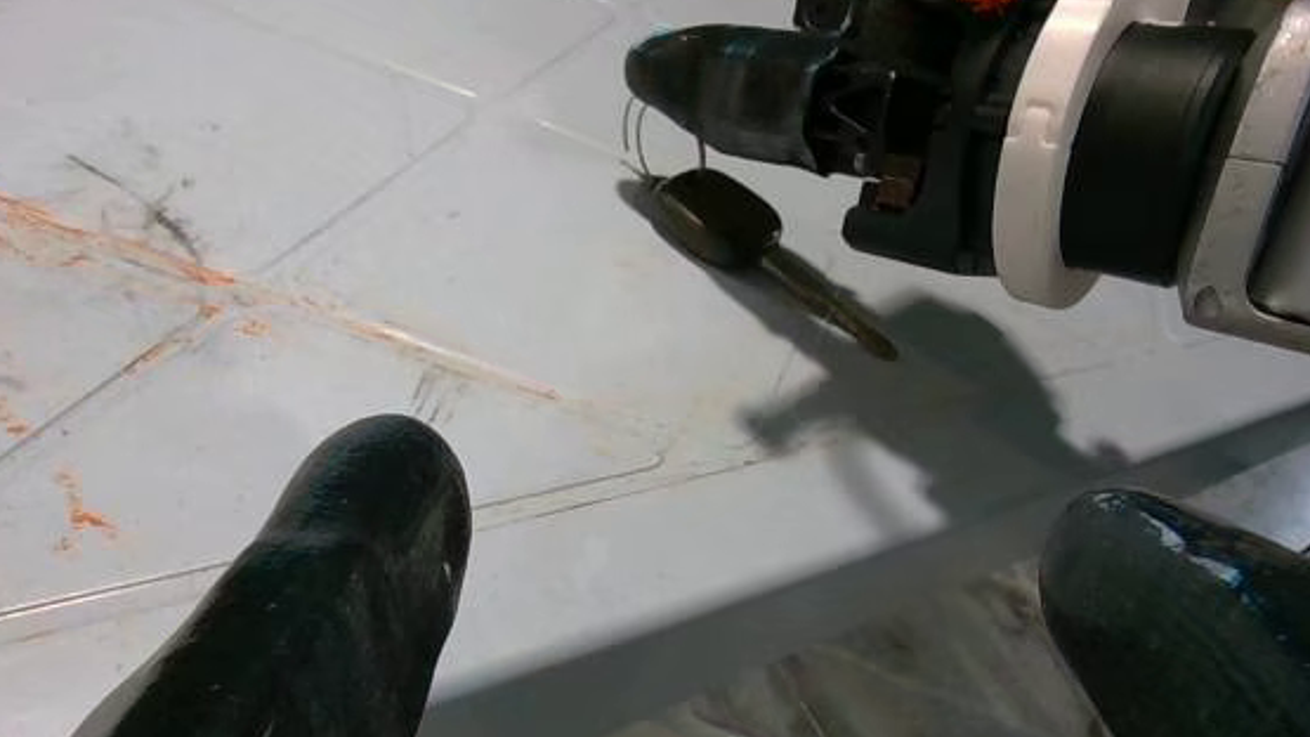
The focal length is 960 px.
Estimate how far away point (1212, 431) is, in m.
0.271
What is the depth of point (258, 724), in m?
0.059
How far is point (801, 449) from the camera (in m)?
0.211
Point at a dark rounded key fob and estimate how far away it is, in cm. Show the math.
Position in the image: (711, 213)
Edges: (661, 182), (765, 252)
Span in the image = √((765 - 661)² + (252 - 182)²) = 125 px
True span ≈ 3.3 cm
Depth = focal length · true span / span in the image = 960 · 3.3 / 125 = 25.3 cm
